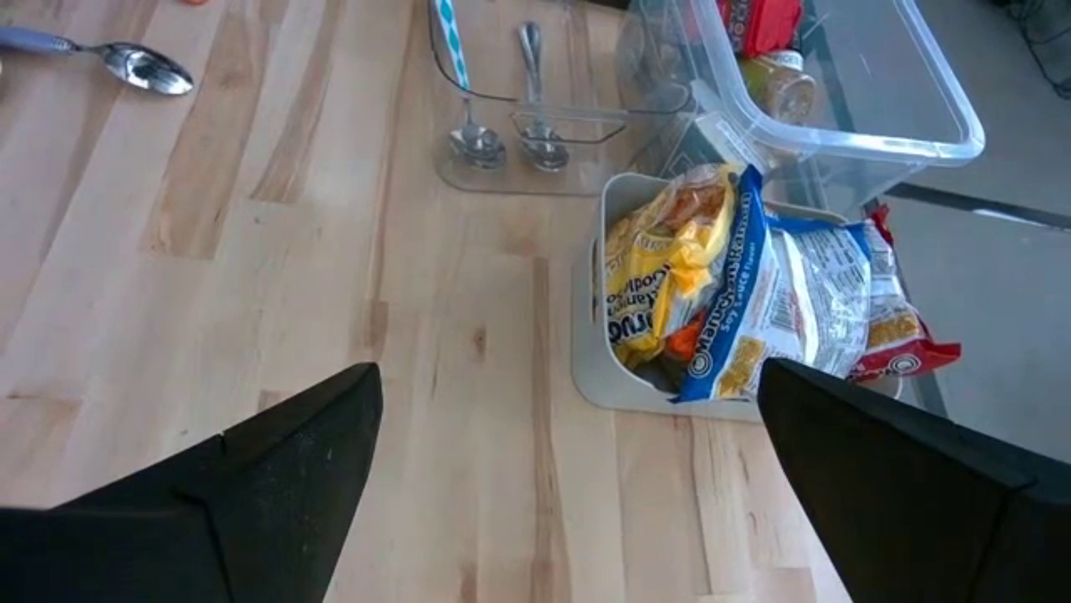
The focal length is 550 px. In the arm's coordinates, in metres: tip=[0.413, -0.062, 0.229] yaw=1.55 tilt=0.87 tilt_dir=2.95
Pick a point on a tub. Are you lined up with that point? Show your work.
Tub: pixel (589, 359)
Where the gripper would land if lowered straight down: (465, 519)
Error right in the image ~ 0.067 m
Error up in the image ~ 0.091 m
Image right, in the arm's axes = (cos(yaw), sin(yaw)) = (cos(1.55), sin(1.55)) = (0.021, 1.000)
Image up, in the arm's axes = (-sin(yaw), cos(yaw)) = (-1.000, 0.021)
Move = error right * image right + error up * image up = 0.067 * (0.021, 1.000) + 0.091 * (-1.000, 0.021) = (-0.090, 0.069) m
Goal = tip + move = (0.413, -0.062) + (-0.090, 0.069) = (0.323, 0.007) m
Distance to move = sqrt((-0.090)**2 + 0.069**2) = 0.113 m
Lined up (within 0.02 m)? 0.113 >= 0.02, so no
